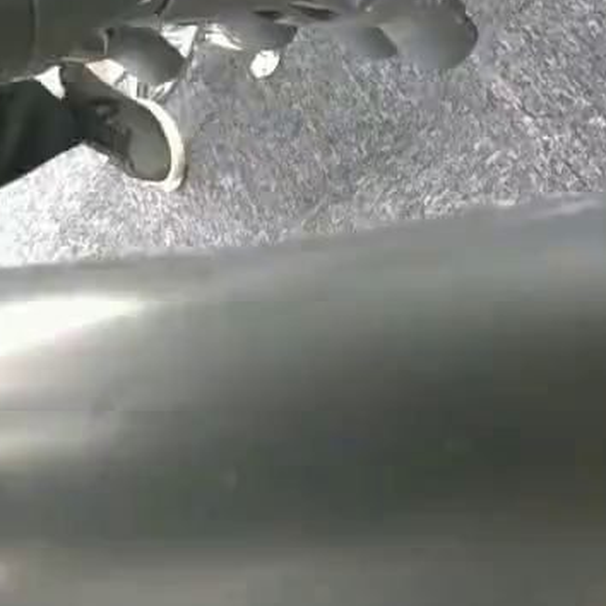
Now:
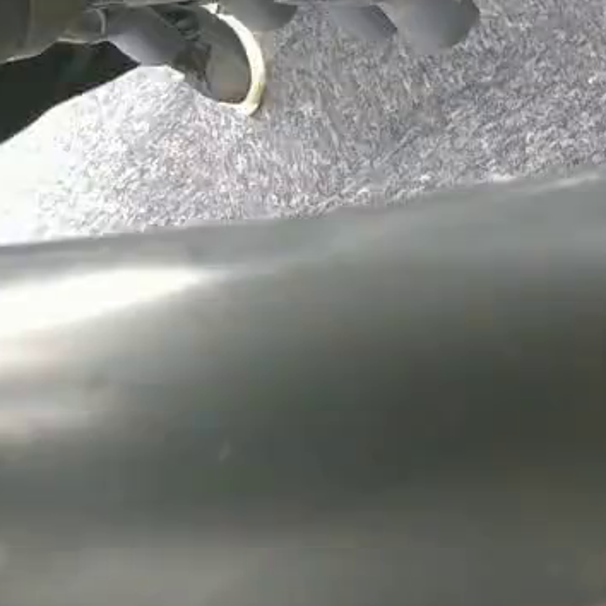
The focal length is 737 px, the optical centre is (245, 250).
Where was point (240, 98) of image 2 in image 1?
[163, 176]
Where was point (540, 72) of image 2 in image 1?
[432, 140]
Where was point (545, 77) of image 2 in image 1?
[437, 145]
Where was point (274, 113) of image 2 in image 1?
[197, 188]
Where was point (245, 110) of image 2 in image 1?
[169, 186]
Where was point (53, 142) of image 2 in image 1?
out of view
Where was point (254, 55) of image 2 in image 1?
[172, 136]
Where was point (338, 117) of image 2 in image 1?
[256, 188]
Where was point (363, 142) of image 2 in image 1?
[281, 212]
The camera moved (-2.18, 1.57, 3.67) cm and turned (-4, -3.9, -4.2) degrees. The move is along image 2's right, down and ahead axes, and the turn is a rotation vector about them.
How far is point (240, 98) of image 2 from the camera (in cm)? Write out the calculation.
Same point in image 1: (163, 176)
Lens distortion: small
Without the rotation = (163, 176) rotated by (4, 3.9, 4.2) degrees = (220, 120)
Disparity in y = 120 - 98 = 22 px
Pixels from centre = 120 - 250 = -130 px
Depth = (focal length · move down - pixels from centre · move ahead) / disparity = (737 · 1.57 - (-130) · 3.67) / 22 = (1157.09 - (-477.1)) / 22 = 1634.19 / 22 = 74.3 cm
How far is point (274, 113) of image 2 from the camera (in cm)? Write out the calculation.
Same point in image 1: (197, 188)
Lens distortion: small
Without the rotation = (197, 188) rotated by (4, 3.9, 4.2) degrees = (254, 134)
Disparity in y = 134 - 113 = 21 px
Pixels from centre = 134 - 250 = -116 px
Depth = (focal length · move down - pixels from centre · move ahead) / disparity = (737 · 1.57 - (-116) · 3.67) / 21 = (1157.09 - (-425.72)) / 21 = 1582.81 / 21 = 75.4 cm
